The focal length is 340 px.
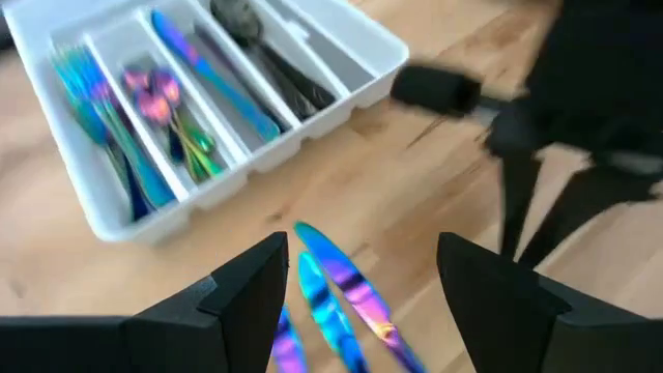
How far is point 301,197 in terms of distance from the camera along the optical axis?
30.1 cm

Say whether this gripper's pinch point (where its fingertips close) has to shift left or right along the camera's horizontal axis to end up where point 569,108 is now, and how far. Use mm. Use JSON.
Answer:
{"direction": "right", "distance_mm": 68}

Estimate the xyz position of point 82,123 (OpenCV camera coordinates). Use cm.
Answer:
(-25.0, -6.5, 33.0)

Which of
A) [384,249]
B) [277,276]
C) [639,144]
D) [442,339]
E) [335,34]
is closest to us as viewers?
[277,276]

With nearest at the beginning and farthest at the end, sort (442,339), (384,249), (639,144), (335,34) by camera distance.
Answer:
1. (639,144)
2. (442,339)
3. (384,249)
4. (335,34)

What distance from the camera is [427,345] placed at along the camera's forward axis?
0.784 feet

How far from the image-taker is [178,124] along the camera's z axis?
1.077 ft

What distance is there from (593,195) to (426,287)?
5.44 inches

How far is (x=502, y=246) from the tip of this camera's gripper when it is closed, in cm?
10.5

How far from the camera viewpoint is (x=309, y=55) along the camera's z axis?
34.5 cm

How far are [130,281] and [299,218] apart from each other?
0.15 meters

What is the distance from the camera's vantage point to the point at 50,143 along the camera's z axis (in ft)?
1.15

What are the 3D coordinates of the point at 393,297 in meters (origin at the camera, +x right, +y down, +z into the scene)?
(0.045, 0.083, 0.256)

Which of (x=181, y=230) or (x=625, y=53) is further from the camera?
(x=181, y=230)

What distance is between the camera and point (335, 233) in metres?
0.28

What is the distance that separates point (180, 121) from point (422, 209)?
246 millimetres

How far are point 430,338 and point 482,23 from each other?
0.36 meters

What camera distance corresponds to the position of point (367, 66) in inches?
14.27

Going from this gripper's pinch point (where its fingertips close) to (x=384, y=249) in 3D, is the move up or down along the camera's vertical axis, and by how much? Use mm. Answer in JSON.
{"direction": "down", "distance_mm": 30}

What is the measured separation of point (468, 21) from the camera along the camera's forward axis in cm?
39.8

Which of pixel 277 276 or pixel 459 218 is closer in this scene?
pixel 277 276

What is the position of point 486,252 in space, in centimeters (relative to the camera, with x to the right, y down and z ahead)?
(4.0, 1.7, 8.8)

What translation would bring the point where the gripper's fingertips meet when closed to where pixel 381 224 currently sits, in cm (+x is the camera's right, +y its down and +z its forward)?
(3.0, 1.0, 17.5)

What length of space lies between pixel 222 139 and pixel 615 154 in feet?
0.92

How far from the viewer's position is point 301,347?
0.799ft

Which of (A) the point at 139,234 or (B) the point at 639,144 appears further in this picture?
(A) the point at 139,234

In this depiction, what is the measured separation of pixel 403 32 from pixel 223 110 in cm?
22.8
